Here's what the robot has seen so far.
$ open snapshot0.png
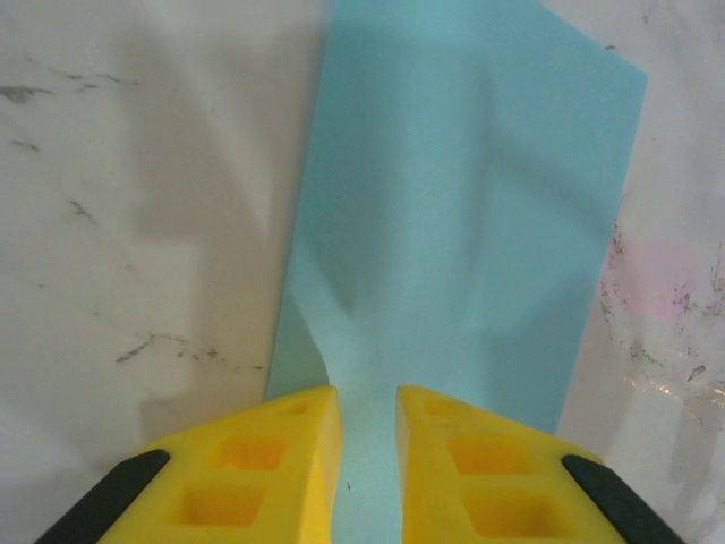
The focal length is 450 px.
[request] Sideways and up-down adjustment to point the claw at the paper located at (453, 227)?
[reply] 1.9 cm right and 3.3 cm up
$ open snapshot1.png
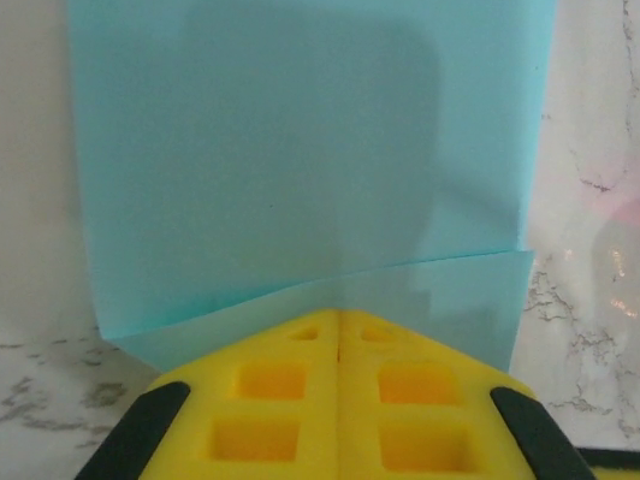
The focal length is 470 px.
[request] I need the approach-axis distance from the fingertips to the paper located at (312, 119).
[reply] approx. 1.1 cm
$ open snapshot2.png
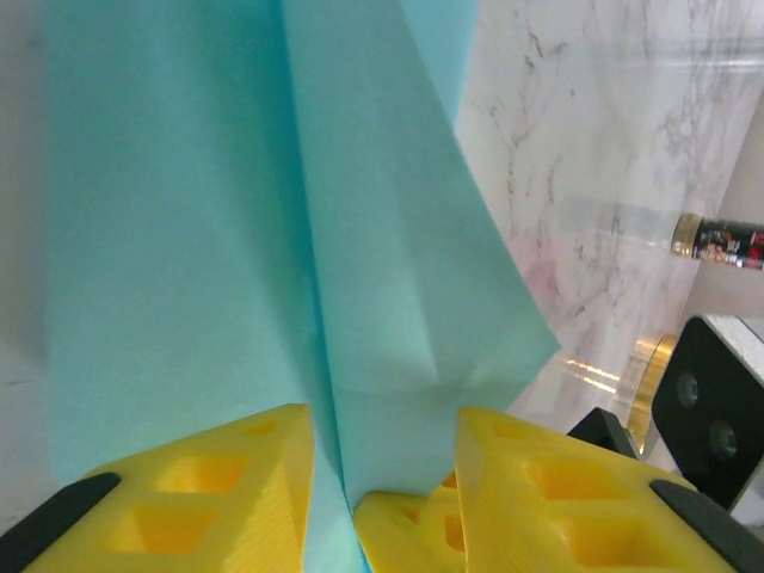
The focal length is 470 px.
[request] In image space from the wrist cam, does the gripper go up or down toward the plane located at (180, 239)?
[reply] up
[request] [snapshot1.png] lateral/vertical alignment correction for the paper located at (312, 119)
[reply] 0.5 cm left and 4.2 cm up
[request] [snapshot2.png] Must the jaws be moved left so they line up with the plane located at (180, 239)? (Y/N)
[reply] Y
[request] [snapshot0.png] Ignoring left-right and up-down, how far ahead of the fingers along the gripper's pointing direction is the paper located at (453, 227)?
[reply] approx. 2.2 cm
